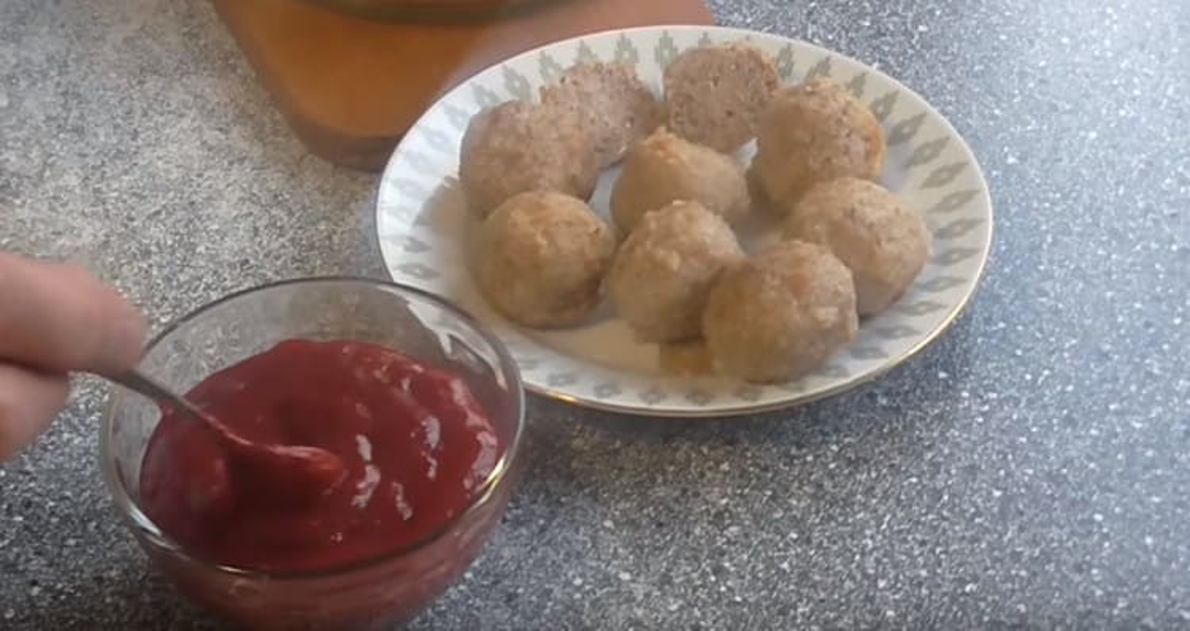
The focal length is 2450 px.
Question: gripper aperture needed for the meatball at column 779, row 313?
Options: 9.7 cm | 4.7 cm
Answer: 4.7 cm

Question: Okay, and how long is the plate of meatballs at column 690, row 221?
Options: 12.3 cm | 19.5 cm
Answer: 19.5 cm

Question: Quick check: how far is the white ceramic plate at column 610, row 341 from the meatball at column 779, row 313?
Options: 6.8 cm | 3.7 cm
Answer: 6.8 cm

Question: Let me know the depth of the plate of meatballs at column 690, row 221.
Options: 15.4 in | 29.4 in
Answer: 29.4 in

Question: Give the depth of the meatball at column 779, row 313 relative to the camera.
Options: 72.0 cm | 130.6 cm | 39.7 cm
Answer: 72.0 cm

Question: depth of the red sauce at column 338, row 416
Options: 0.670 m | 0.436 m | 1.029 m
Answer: 0.670 m

